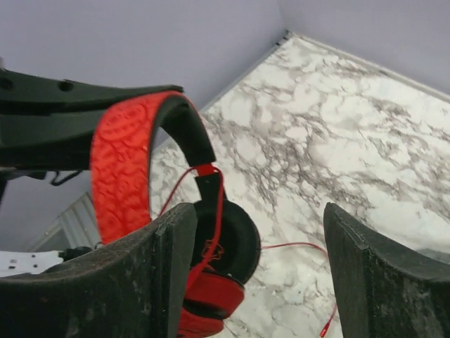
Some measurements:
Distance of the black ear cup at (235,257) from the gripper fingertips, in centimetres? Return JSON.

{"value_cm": 12.8}

